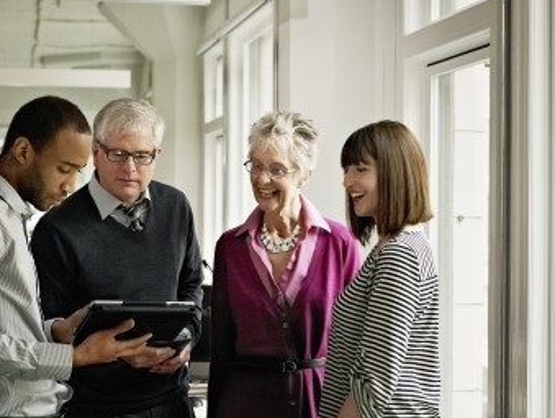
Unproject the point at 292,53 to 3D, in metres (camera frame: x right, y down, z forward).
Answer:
(0.06, -0.63, 4.46)

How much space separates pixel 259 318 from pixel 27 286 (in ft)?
1.90

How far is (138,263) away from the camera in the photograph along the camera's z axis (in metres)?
2.54

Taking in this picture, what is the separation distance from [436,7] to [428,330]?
86.4 inches

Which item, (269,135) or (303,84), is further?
(303,84)

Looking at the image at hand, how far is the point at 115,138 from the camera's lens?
2522 millimetres

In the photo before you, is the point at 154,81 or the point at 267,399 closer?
the point at 267,399

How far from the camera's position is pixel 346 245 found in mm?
2652

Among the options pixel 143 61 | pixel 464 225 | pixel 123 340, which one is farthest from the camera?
pixel 143 61

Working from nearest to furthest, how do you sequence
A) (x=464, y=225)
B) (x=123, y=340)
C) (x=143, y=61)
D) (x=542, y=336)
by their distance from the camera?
(x=123, y=340) < (x=542, y=336) < (x=464, y=225) < (x=143, y=61)

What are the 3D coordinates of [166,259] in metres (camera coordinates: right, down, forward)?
(-0.26, 0.12, 2.58)

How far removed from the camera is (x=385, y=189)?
236cm

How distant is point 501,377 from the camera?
3.18m

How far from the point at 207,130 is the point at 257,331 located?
2420mm

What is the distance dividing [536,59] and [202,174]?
82.2 inches

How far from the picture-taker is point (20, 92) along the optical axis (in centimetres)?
461

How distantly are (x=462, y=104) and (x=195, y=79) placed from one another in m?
1.37

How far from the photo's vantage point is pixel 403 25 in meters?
4.21

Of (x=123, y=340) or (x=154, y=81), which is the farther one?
(x=154, y=81)

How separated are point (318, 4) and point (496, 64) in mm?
1396

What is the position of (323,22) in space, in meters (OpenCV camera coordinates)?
(0.19, -0.76, 4.45)

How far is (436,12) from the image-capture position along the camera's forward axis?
4.21 metres

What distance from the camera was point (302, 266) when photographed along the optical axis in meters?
2.60
